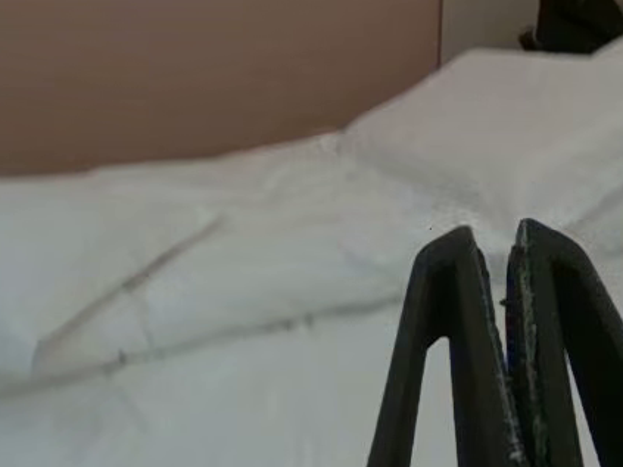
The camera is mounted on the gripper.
| the spot at (203, 55) range from camera | 2.61 m |
| the spot at (486, 53) range from camera | 1.97 m |
| the spot at (242, 198) range from camera | 1.67 m |
| the spot at (419, 61) range from camera | 2.76 m |
| the spot at (89, 230) range from camera | 1.35 m |
